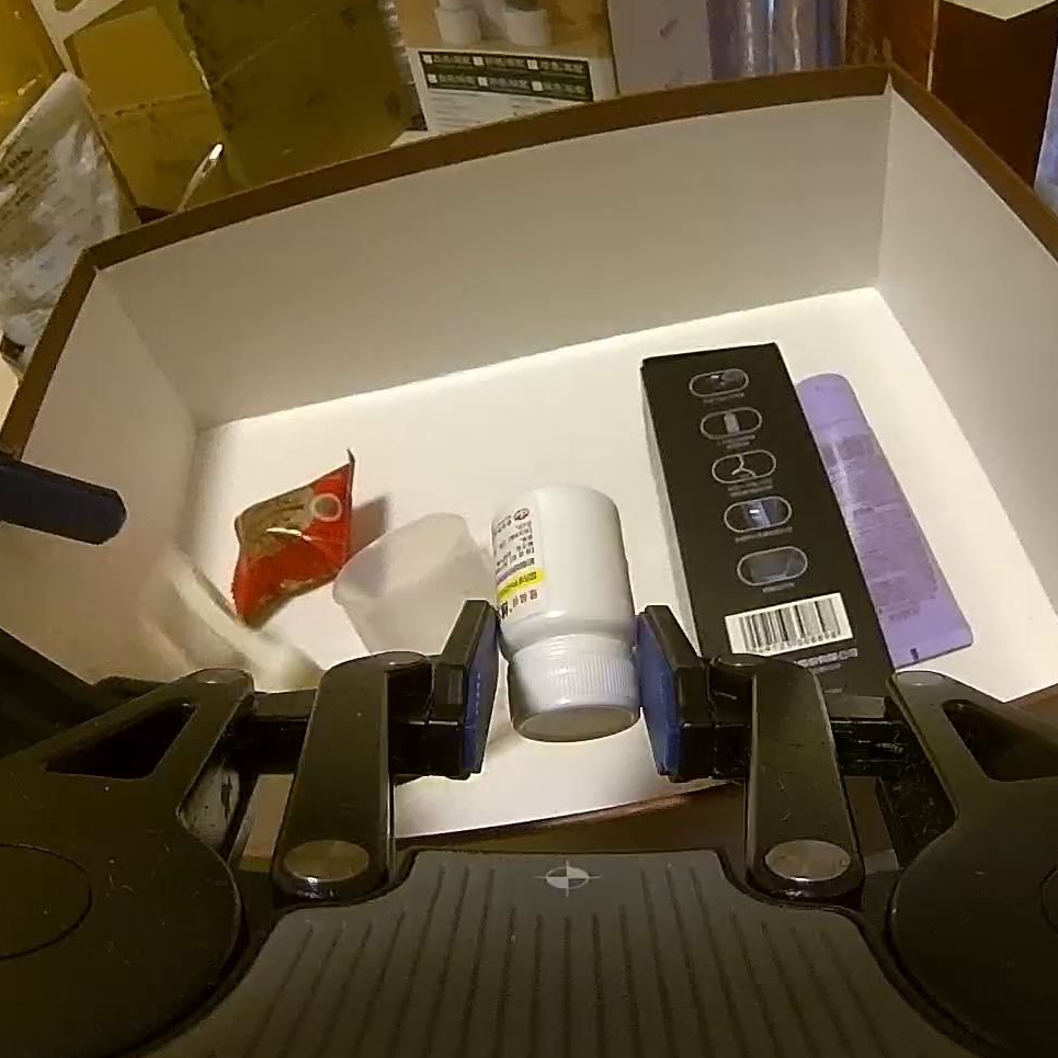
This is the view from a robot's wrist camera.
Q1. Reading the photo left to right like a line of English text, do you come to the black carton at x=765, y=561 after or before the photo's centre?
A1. after

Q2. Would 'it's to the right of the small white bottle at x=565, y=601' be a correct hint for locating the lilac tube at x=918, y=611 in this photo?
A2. yes

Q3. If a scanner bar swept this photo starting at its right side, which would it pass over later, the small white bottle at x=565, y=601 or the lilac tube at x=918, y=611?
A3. the small white bottle

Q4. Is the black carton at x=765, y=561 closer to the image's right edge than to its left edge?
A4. yes

